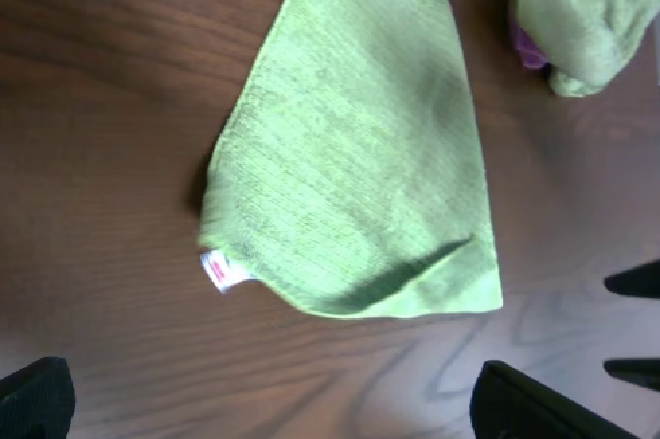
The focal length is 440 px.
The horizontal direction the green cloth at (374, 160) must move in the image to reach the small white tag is left.
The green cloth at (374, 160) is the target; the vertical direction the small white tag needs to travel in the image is up.
